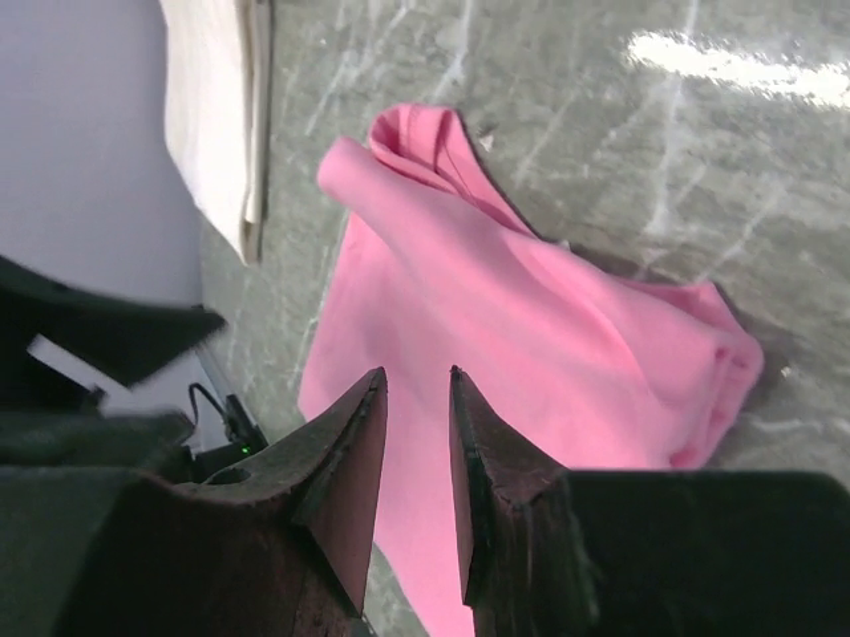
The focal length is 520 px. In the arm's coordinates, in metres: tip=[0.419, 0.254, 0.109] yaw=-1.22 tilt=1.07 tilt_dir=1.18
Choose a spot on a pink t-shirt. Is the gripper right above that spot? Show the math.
Pink t-shirt: at (615, 372)
Where the gripper would land: (552, 346)
Offset right in the image: about 0.023 m
Offset up in the image: about -0.004 m
Image right, in the arm's axes = (cos(yaw), sin(yaw)) = (cos(-1.22), sin(-1.22)) = (0.344, -0.939)
Image up, in the arm's axes = (-sin(yaw), cos(yaw)) = (0.939, 0.344)
Move = offset right * image right + offset up * image up = 0.023 * (0.344, -0.939) + (-0.004) * (0.939, 0.344) = (0.004, -0.023) m
Goal = tip + move = (0.419, 0.254) + (0.004, -0.023) = (0.423, 0.231) m
Length of the move = sqrt(0.004^2 + (-0.023)^2) = 0.023 m
Lined up (within 0.02 m)? 0.023 >= 0.02, so no
